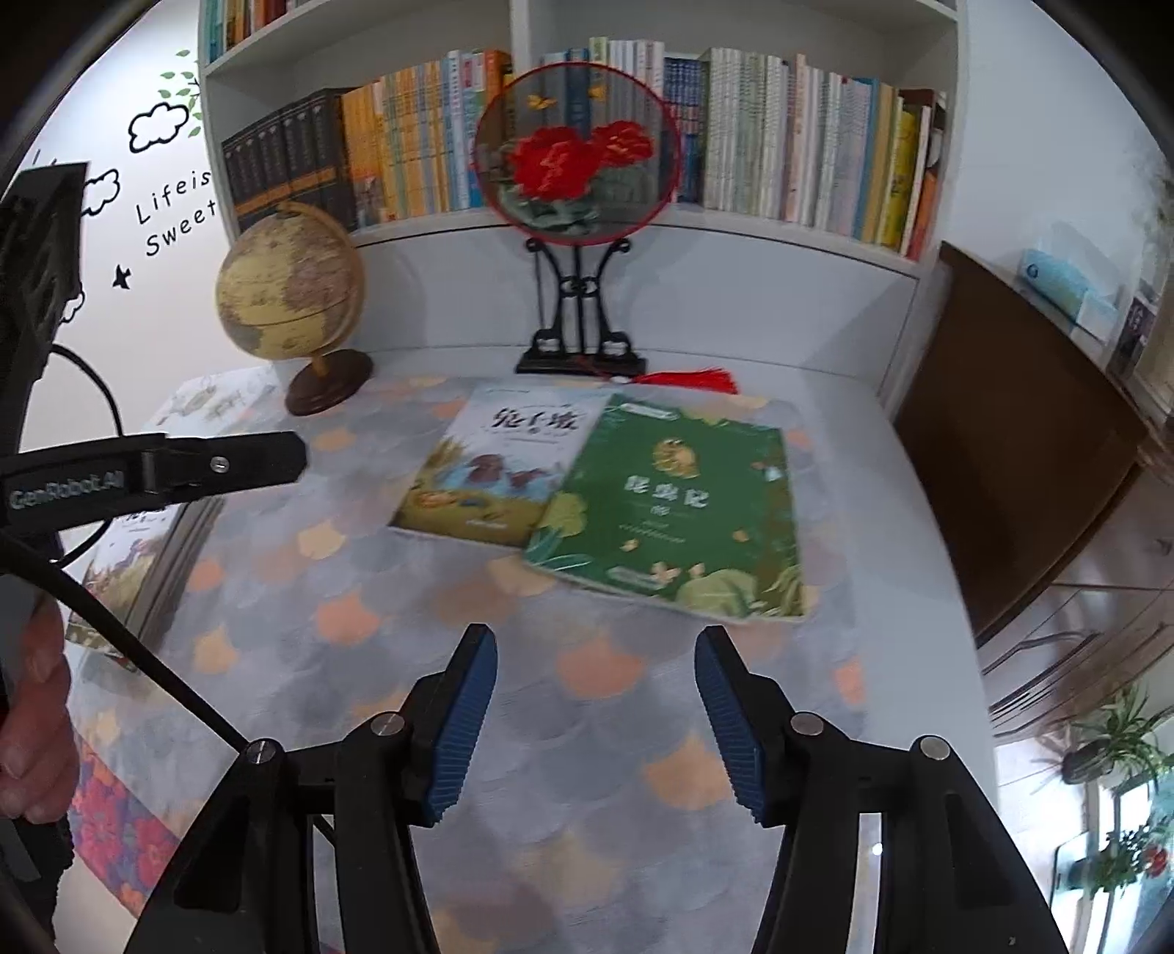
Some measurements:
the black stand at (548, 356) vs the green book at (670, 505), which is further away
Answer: The black stand lies farther out.
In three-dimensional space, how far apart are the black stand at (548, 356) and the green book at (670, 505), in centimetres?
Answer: Just about 26.9 centimetres.
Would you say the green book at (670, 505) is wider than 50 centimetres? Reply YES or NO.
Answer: NO
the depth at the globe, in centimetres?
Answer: Its depth is about 34.4 centimetres.
